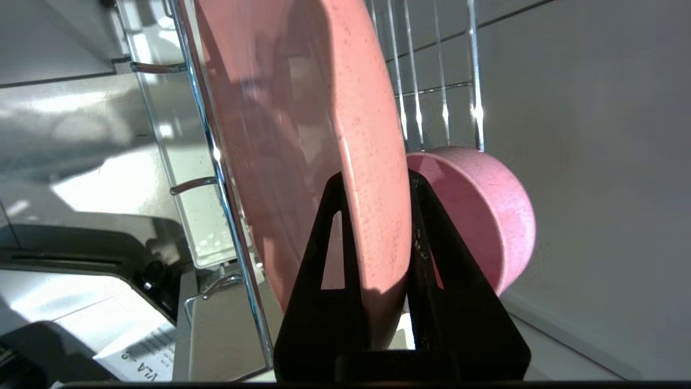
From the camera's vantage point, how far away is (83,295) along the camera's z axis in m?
0.474

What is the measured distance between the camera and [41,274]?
460 millimetres

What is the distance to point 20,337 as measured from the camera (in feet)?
1.521

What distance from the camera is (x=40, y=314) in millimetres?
464

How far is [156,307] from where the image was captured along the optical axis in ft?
1.661

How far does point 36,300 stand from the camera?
462 millimetres

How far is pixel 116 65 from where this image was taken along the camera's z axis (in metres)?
0.634

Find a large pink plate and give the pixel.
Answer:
(302,108)

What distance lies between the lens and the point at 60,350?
18.74 inches
